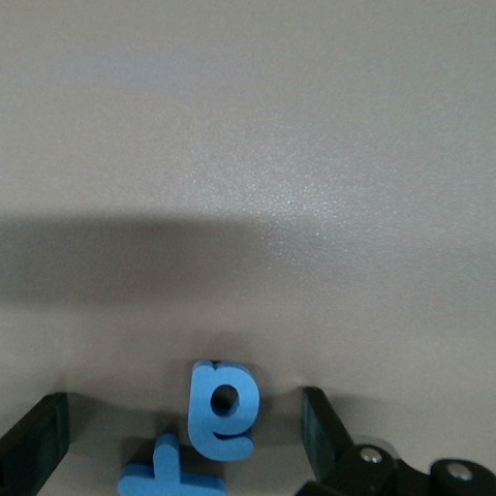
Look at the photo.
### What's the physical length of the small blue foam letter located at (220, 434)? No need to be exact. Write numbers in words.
Thirty-four millimetres

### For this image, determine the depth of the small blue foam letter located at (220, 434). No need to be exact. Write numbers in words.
One hundred thirty-eight millimetres

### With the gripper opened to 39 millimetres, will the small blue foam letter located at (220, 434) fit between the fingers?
Yes

